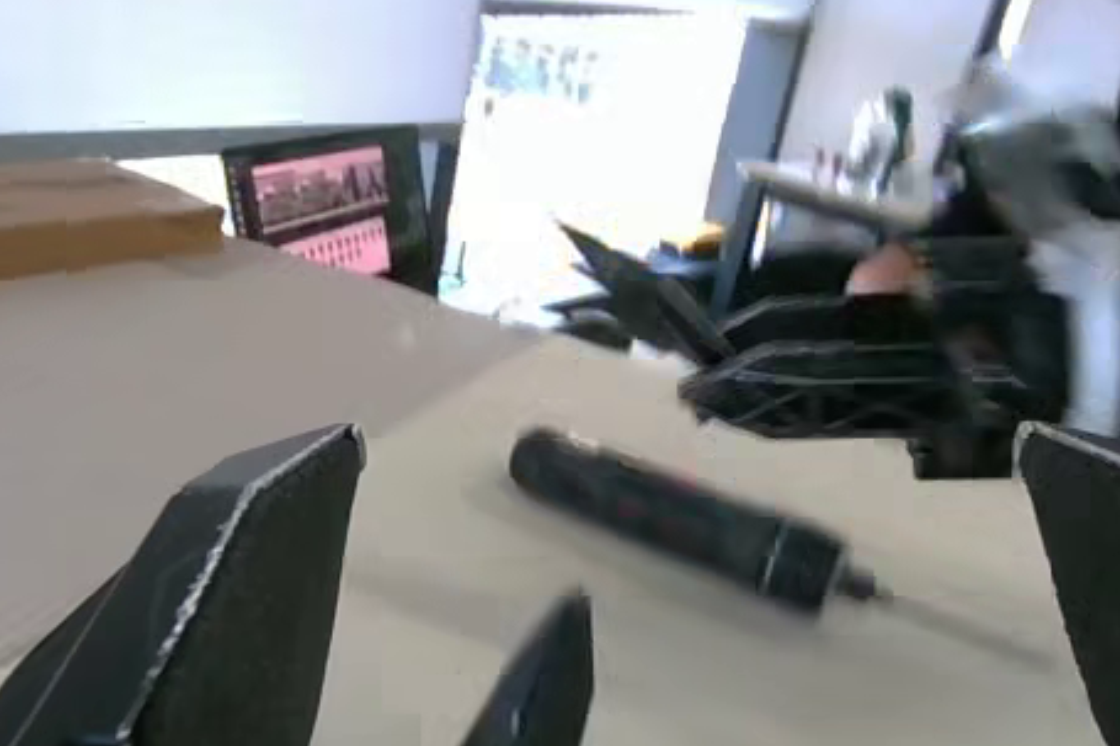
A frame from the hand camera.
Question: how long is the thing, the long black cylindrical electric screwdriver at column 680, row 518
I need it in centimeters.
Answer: 19 cm

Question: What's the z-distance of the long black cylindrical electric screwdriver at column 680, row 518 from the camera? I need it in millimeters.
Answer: 448 mm

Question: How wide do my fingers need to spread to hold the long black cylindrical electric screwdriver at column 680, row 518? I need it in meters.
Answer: 0.03 m

